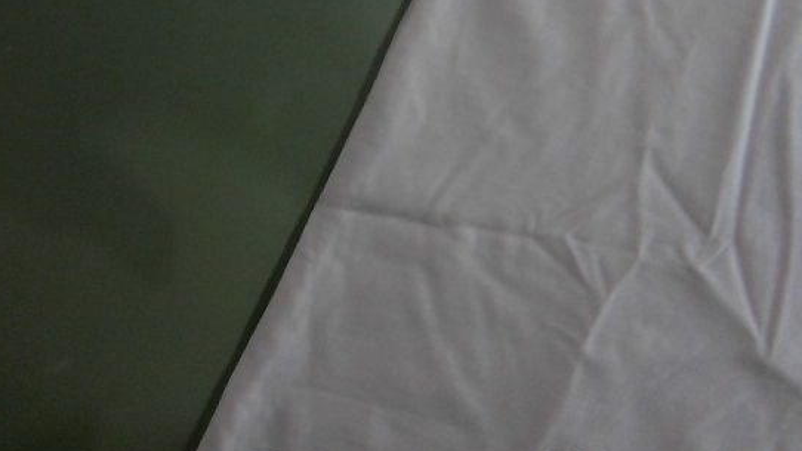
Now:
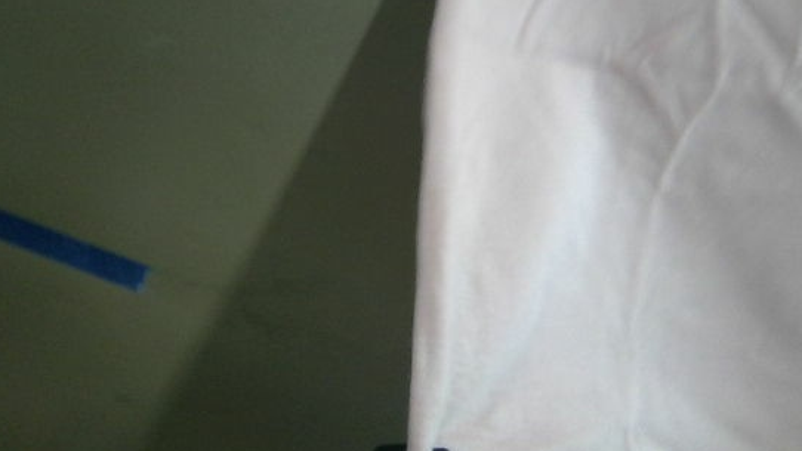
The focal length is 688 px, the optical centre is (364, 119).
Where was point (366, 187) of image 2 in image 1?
out of view
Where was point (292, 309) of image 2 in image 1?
out of view
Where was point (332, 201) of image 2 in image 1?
out of view
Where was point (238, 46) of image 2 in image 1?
[149, 366]
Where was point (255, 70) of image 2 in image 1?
[167, 390]
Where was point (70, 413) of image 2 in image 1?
out of view
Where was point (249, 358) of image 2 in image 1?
out of view
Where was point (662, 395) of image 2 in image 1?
out of view
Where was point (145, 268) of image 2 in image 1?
out of view
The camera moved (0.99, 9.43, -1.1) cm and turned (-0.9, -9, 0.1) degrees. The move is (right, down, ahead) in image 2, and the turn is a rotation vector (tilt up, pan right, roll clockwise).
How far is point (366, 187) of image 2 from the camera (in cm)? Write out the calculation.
In image 1: out of view, so can't triangulate
Depth ≈ 23.1 cm
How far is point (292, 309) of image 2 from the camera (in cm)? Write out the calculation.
In image 1: out of view, so can't triangulate
Depth ≈ 23.6 cm
